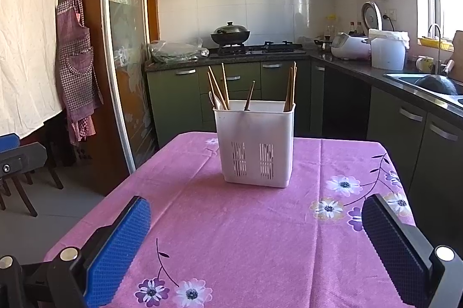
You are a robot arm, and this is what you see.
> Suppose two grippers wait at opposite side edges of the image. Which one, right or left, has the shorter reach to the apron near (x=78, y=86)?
left
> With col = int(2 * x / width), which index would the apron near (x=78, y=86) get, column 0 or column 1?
column 0
